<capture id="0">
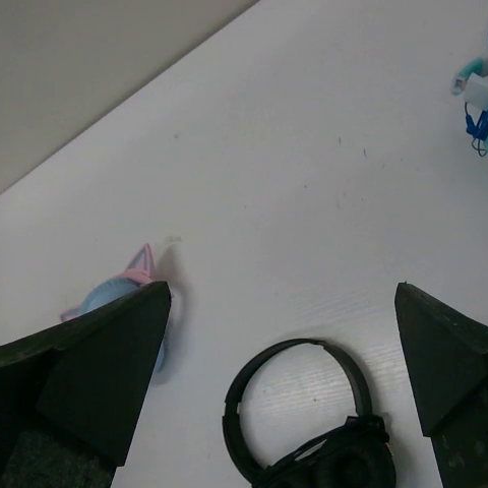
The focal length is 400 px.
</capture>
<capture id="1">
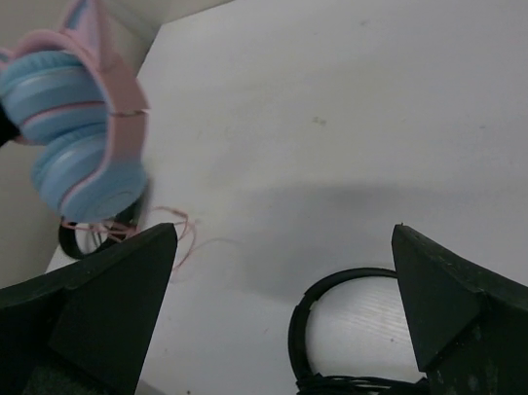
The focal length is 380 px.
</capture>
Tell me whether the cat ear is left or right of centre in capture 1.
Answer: Left
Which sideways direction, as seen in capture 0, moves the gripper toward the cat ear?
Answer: Left
